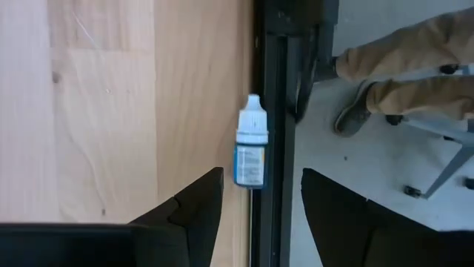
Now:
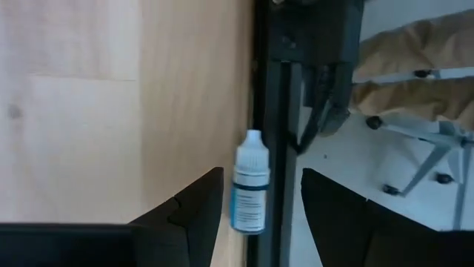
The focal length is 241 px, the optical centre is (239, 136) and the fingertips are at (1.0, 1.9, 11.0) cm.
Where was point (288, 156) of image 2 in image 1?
[286, 126]
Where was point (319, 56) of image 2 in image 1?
[306, 21]
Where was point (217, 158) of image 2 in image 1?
[221, 130]
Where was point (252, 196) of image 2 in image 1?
[252, 153]
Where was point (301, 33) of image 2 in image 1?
[292, 5]
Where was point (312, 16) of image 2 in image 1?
out of view
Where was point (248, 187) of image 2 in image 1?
[249, 144]
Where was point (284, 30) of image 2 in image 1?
[278, 6]
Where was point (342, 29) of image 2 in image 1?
out of view
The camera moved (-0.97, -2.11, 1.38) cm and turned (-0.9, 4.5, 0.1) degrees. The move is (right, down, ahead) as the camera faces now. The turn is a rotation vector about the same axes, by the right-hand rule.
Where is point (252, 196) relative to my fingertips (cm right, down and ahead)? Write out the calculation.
In image 1: (252, 153)
Lens distortion: small
With the camera's turn undone = (252, 153) rotated by (0.9, -4.5, -0.1) degrees = (233, 149)
Shift in y = 149 - 196 = -47 px
Pixels from centre = 149 - 136 = 13 px
Depth = (focal length * move down - pixels from centre * move ahead) / shift = (241 * (-2.11) - 13 * 1.38) / (-47) = (-508.51 - 17.94) / (-47) = -526.45 / (-47) = 11.2 cm
Right of the camera = (x - centre x) * depth / focal length = (252 - 239) * 11.2 / 241 = 0.6 cm
Down from the camera = (y - centre y) * depth / focal length = (196 - 136) * 11.2 / 241 = 2.8 cm
From the fingertips = (right, down, depth) - fingertips = (0.6, 2.8, 11.2) - (1.0, 1.9, 11.0) = (-0.4, 0.9, 0.2) cm
Would the fingertips close on that exact spot? yes
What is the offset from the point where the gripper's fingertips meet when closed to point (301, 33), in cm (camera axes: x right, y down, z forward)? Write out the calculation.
In image 1: (292, 5)
Lens distortion: small
With the camera's turn undone = (292, 5) rotated by (0.9, -4.5, -0.1) degrees = (273, 2)
Shift in y = 2 - 33 = -31 px
Pixels from centre = 2 - 136 = -134 px
Depth = (focal length * move down - pixels from centre * move ahead) / shift = (241 * (-2.11) - (-134) * 1.38) / (-31) = (-508.51 - (-184.92)) / (-31) = -323.59 / (-31) = 10.4 cm
Right of the camera = (x - centre x) * depth / focal length = (301 - 239) * 10.4 / 241 = 2.7 cm
Down from the camera = (y - centre y) * depth / focal length = (33 - 136) * 10.4 / 241 = -4.4 cm
From the fingertips = (right, down, depth) - fingertips = (2.7, -4.4, 10.4) - (1.0, 1.9, 11.0) = (1.7, -6.3, -0.6) cm
Would the fingertips close on that exact spot? no
